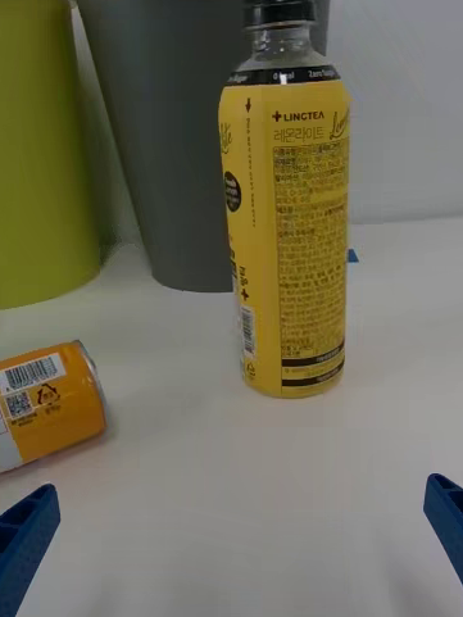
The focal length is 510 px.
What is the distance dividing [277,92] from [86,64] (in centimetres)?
32.3

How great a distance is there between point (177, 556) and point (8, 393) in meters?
0.109

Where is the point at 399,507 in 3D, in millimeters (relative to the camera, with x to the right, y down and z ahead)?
(72, 86, 209)

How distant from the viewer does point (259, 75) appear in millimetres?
222

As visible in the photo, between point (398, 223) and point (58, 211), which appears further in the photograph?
point (398, 223)

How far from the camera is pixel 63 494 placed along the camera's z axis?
0.233 meters

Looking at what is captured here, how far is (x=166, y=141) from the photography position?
14.96 inches

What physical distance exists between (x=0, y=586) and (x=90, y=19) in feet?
1.227

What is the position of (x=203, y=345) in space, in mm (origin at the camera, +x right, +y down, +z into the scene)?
(-20, 27, 355)

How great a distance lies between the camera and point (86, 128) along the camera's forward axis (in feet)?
1.645

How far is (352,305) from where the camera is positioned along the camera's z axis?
0.392 m

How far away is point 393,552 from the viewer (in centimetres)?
18.9

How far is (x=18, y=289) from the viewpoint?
1.439ft

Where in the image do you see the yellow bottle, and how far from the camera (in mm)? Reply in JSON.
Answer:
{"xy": [284, 207], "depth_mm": 236}

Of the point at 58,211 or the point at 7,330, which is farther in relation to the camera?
the point at 58,211

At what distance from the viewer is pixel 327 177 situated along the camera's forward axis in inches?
9.25

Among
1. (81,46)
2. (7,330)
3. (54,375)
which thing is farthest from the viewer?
(81,46)

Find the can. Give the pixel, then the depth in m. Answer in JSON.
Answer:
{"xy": [14, 414], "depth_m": 0.231}

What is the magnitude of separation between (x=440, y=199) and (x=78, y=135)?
39.3 centimetres
